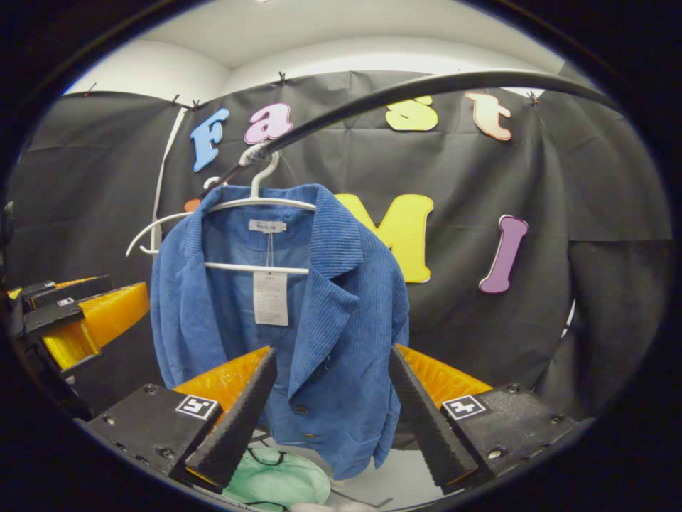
* **measured depth of the point at 405,237:** 67 cm
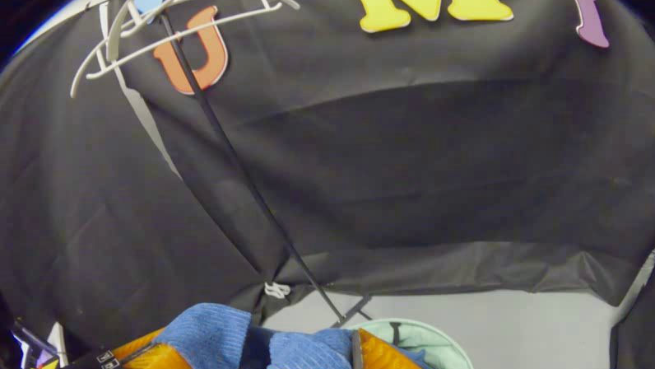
* **measured depth of the point at 283,303:** 106 cm
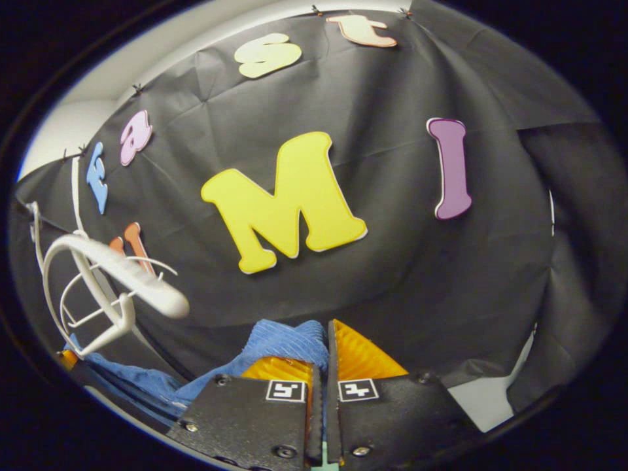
* **measured depth of the point at 339,275:** 52 cm
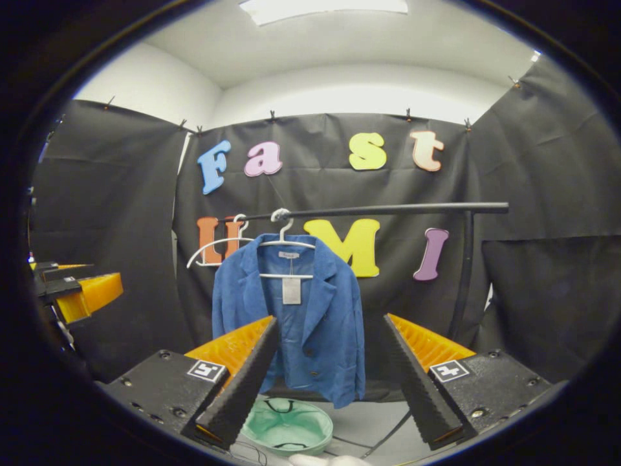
* **measured depth of the point at 213,170:** 111 cm
